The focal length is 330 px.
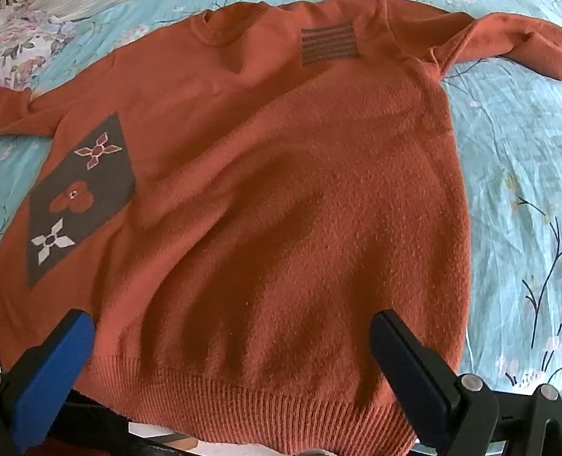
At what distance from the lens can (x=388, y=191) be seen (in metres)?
0.218

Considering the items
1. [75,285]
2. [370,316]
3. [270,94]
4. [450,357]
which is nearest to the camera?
[450,357]

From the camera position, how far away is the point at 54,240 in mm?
280

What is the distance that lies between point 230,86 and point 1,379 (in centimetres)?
37.4

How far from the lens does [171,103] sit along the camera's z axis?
36.2 centimetres

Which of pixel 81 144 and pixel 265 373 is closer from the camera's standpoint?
pixel 265 373

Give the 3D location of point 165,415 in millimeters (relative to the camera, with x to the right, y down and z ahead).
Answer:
(-82, 144, 208)

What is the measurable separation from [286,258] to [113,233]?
0.566ft

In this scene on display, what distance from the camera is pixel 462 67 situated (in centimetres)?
29.2

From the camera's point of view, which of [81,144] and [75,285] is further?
[81,144]

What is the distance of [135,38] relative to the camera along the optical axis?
483 millimetres

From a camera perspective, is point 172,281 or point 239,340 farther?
point 172,281

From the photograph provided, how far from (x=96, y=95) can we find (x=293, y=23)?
29.8cm

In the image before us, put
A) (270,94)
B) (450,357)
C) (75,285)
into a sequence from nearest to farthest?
(450,357)
(75,285)
(270,94)

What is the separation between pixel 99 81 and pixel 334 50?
0.358 metres

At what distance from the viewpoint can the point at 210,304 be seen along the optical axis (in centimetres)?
21.8

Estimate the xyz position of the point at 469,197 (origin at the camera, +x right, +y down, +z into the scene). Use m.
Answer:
(0.139, -0.021, 0.210)

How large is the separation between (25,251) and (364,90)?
1.272 feet

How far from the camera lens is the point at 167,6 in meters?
0.505

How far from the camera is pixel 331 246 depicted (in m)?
0.209

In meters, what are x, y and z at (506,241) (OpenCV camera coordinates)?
(0.154, 0.010, 0.184)

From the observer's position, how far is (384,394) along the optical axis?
157mm

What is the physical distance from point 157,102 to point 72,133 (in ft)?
0.428
